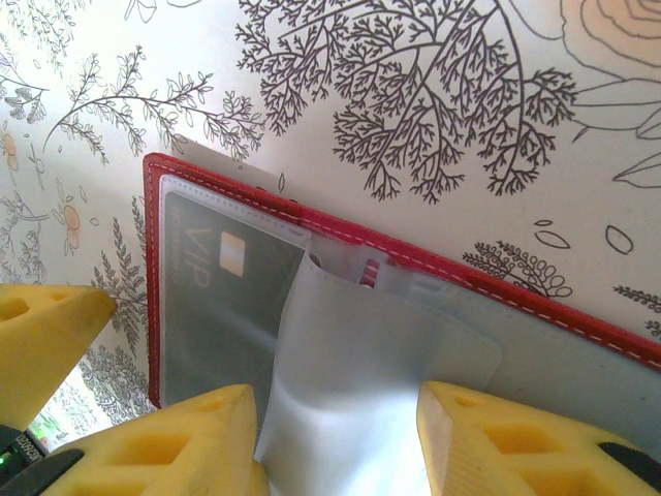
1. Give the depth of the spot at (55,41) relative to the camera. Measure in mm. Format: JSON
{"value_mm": 151}
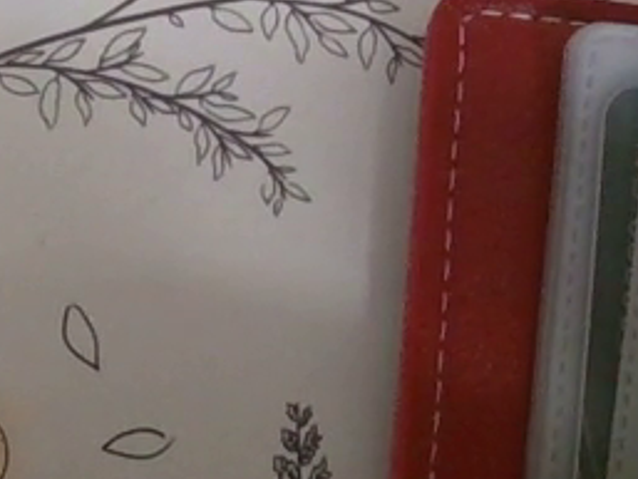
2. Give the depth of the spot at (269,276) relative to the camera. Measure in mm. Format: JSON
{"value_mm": 101}
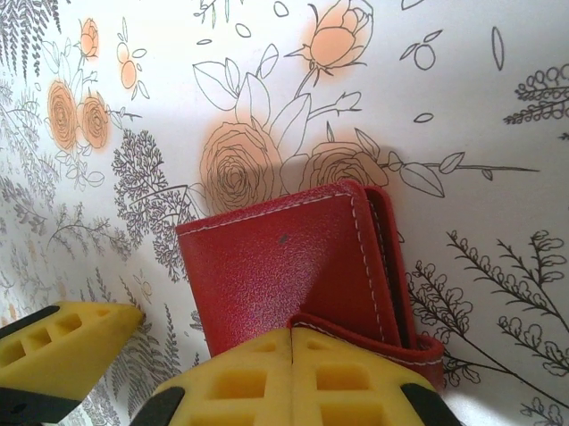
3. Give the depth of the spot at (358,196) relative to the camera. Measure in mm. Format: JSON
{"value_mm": 82}
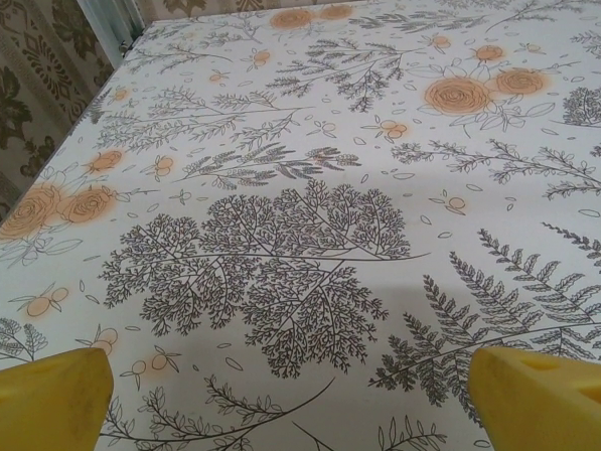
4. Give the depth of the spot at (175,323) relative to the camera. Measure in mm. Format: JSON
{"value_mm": 179}
